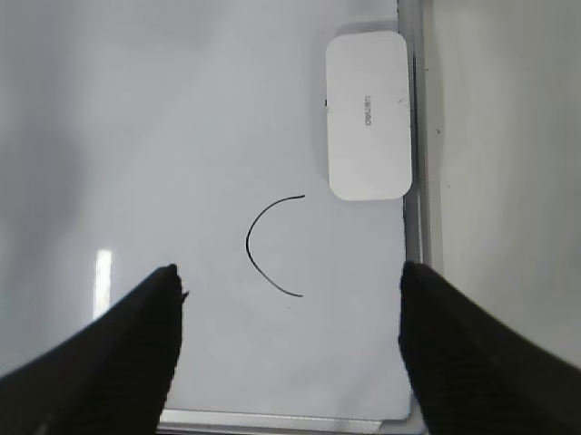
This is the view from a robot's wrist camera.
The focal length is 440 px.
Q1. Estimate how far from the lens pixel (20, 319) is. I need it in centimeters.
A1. Roughly 39.2 centimeters.

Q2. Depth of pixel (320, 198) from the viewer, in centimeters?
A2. Roughly 36.1 centimeters.

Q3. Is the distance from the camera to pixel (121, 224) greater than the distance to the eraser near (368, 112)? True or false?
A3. True.

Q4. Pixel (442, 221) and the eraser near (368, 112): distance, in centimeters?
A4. Roughly 10.4 centimeters.

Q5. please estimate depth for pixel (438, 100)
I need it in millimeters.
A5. Roughly 357 millimeters.

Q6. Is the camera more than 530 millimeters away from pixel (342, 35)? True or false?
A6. False.

